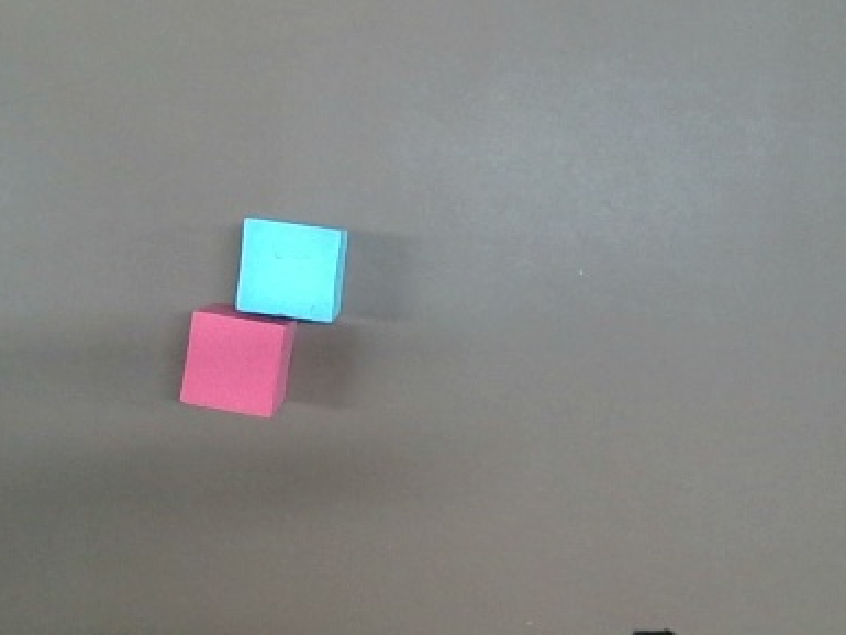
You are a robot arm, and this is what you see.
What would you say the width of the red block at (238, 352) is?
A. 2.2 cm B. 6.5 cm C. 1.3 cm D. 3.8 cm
B

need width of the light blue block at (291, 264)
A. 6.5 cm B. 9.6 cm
A

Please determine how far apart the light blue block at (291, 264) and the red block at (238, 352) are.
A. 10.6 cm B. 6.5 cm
B

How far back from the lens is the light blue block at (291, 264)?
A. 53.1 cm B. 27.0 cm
A

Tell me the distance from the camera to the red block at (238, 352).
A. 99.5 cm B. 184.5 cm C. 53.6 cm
C

